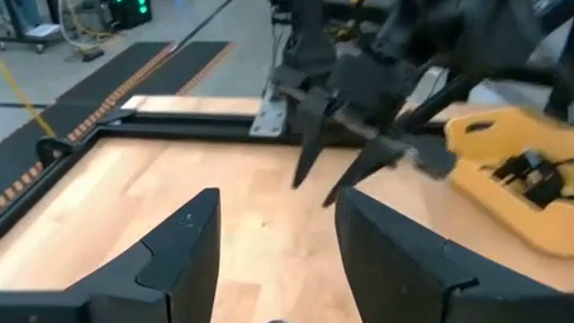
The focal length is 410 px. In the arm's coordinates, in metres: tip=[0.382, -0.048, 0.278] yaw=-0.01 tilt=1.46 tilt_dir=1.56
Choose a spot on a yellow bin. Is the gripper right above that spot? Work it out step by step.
Yellow bin: at (572, 229)
Spot straight below the gripper: below the image
Error right in the image ≈ 0.314 m
Error up in the image ≈ 0.236 m
Image right, in the arm's axes = (cos(yaw), sin(yaw)) = (cos(-0.01), sin(-0.01)) = (1.000, -0.010)
Image up, in the arm's axes = (-sin(yaw), cos(yaw)) = (0.010, 1.000)
Move = error right * image right + error up * image up = 0.314 * (1.000, -0.010) + 0.236 * (0.010, 1.000) = (0.316, 0.233) m
Target = tip + move = (0.382, -0.048) + (0.316, 0.233) = (0.698, 0.185) m
Distance to move = sqrt(0.316^2 + 0.233^2) = 0.393 m
Lined up (within 0.02 m)? 0.393 >= 0.02, so no
